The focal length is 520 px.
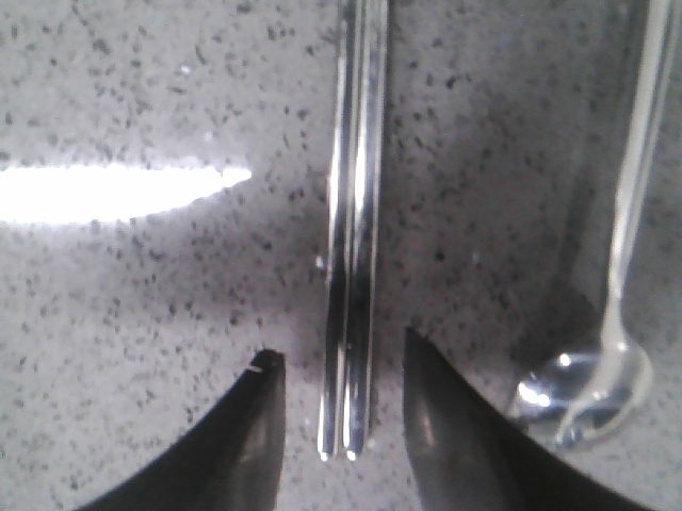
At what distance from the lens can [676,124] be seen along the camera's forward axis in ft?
0.416

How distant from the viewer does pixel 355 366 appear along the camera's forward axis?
14.2 centimetres

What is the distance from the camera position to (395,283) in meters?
0.136

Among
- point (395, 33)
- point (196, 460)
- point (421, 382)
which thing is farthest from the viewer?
point (395, 33)

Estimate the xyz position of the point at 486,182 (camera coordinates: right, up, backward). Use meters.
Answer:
(0.036, 0.015, -0.129)

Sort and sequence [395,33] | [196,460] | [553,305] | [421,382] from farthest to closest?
[553,305], [395,33], [421,382], [196,460]

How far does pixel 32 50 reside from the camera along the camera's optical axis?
0.114 metres

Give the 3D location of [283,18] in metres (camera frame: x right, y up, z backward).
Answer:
(-0.012, 0.049, -0.115)

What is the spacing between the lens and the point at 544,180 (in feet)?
0.424

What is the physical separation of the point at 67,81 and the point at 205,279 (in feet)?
0.177

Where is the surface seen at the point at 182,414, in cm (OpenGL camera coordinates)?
(-4.2, -4.7, -14.4)

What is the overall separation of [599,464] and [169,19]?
0.168 metres

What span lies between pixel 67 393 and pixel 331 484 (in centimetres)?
7.8

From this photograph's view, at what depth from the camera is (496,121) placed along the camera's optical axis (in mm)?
124

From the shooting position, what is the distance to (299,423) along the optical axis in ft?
0.484

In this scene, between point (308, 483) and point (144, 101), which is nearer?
point (144, 101)

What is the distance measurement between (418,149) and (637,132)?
0.053 metres

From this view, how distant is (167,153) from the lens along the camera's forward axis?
122mm

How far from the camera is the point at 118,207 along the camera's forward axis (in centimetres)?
12.5

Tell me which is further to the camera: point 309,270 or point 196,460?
point 309,270

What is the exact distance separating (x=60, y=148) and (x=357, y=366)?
9.0cm

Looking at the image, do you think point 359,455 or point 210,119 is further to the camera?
point 359,455

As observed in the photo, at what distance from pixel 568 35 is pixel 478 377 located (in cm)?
8.9
